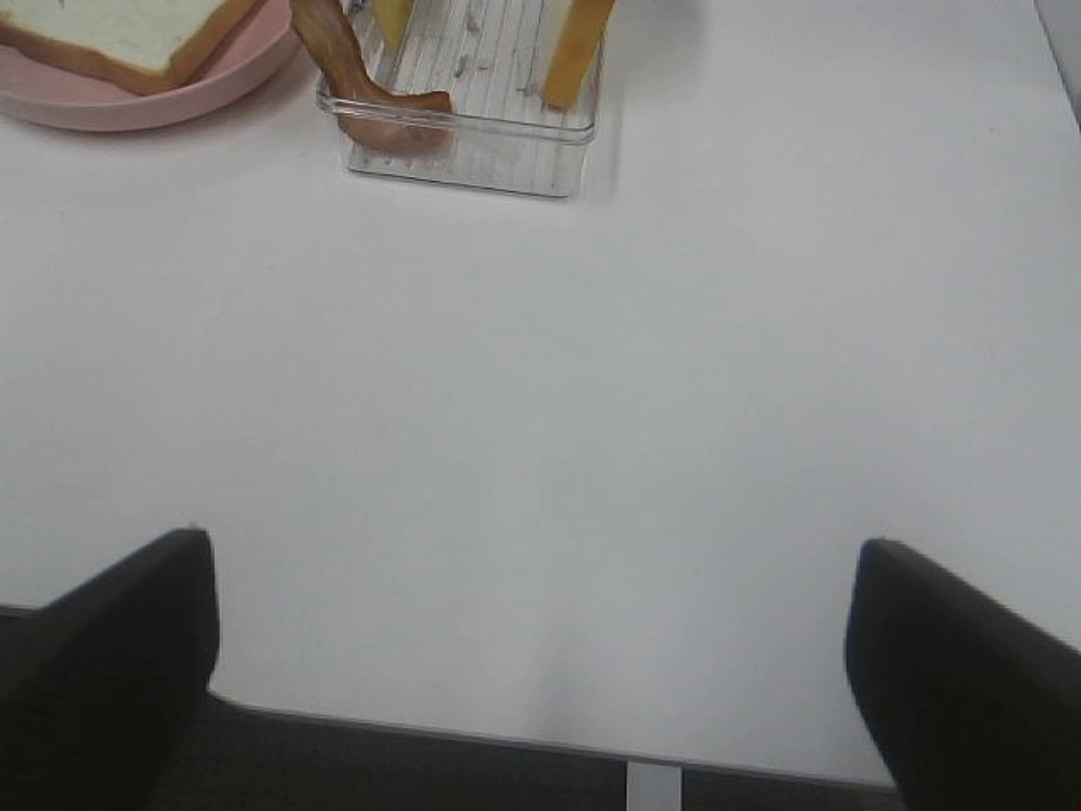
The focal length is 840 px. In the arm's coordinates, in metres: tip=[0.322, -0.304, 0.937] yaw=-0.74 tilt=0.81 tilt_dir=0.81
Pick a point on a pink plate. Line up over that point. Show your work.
Pink plate: at (51, 97)
Where the gripper would land: (515, 704)
Gap right in the picture ≈ -0.238 m
Gap up in the picture ≈ 0.290 m
Picture right, in the arm's axes = (cos(yaw), sin(yaw)) = (cos(-0.74), sin(-0.74)) = (0.738, -0.674)
Picture up, in the arm's axes = (-sin(yaw), cos(yaw)) = (0.674, 0.738)
Move = gap right × picture right + gap up × picture up = -0.238 × (0.738, -0.674) + 0.290 × (0.674, 0.738) = (0.020, 0.374) m
Target = tip + move = (0.322, -0.304) + (0.020, 0.374) = (0.342, 0.070) m
Distance to move = √(0.020² + 0.374²) = 0.375 m
Lined up before the move (within 0.02 m)? 0.375 ≥ 0.02, so no
